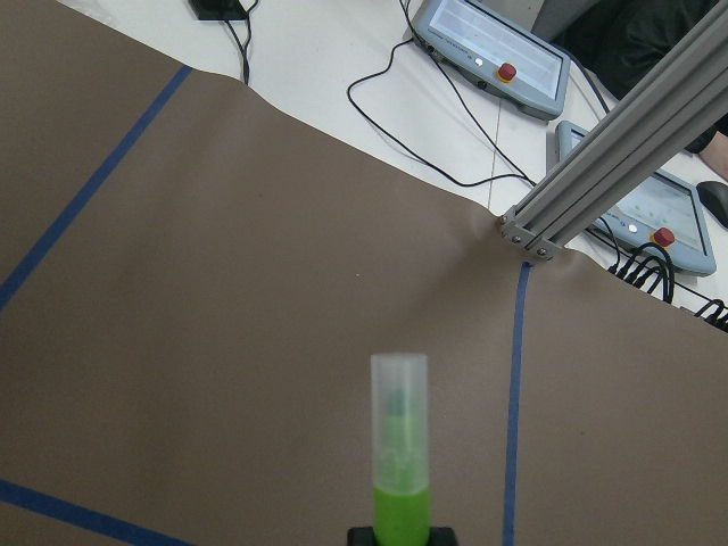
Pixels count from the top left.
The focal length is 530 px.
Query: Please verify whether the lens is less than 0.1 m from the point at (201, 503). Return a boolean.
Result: false
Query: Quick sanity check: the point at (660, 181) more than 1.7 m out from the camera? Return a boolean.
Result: false
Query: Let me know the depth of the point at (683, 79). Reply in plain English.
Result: The point at (683, 79) lies at roughly 0.401 m from the camera.
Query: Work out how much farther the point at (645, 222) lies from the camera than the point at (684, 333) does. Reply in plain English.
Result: The depth of the point at (645, 222) exceeds that of the point at (684, 333) by 0.236 m.
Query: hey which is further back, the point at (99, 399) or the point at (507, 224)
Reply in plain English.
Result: Of the point at (99, 399) and the point at (507, 224), the more distant from the viewpoint is the point at (507, 224).
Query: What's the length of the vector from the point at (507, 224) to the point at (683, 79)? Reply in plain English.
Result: Going straight from the point at (507, 224) to the point at (683, 79) covers 0.207 m.
